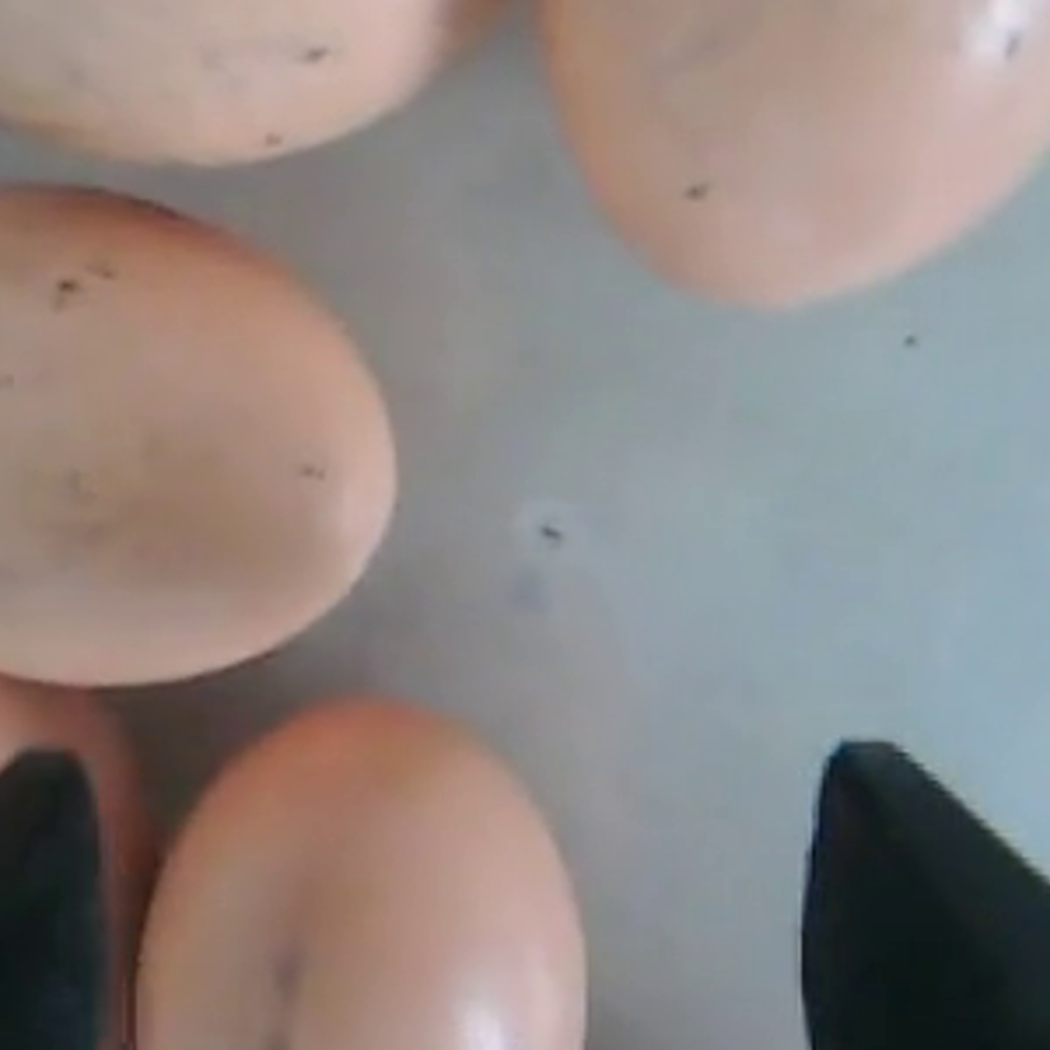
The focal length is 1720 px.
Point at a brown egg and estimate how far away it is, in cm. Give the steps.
Position in the image: (365, 953)
Edge pixels: (141, 1001), (582, 1001)
Span in pixels = 582 - 141 = 441 px
Physical span: about 3.8 cm
Depth = focal length * physical span / span in pixels = 1720 * 3.8 / 441 = 14.8 cm
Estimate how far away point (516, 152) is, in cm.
16.9
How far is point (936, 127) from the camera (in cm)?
11.7
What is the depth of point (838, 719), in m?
0.179
